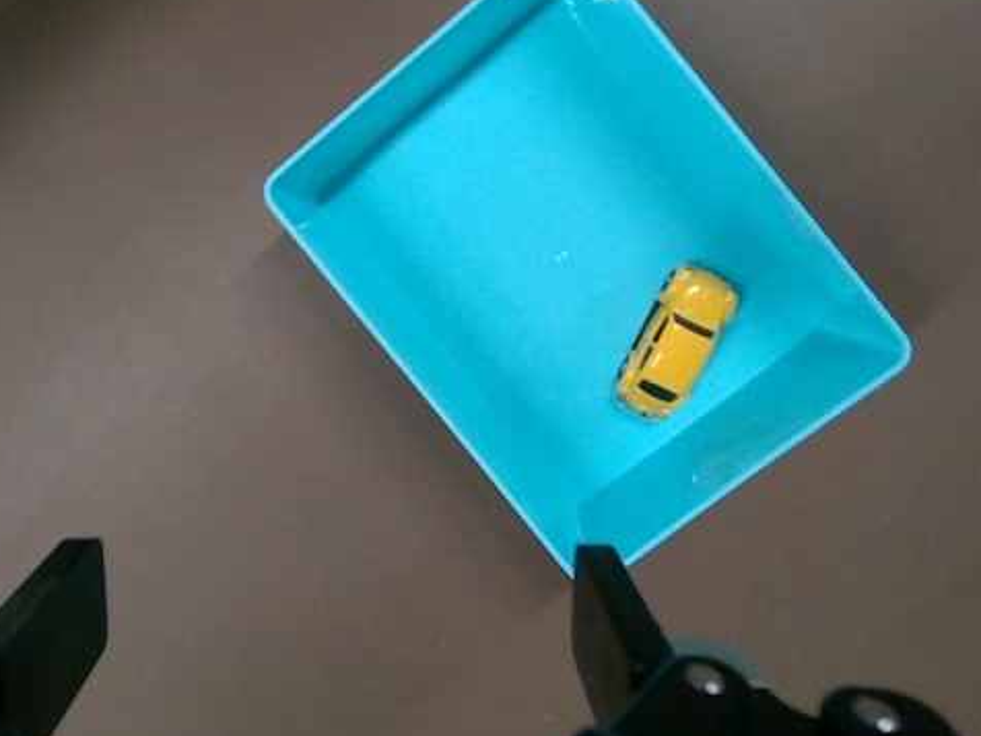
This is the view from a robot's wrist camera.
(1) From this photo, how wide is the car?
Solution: Probably around 4.5 centimeters.
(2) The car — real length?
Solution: close to 10.8 centimeters
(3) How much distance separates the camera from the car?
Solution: The depth is 53.0 centimeters.
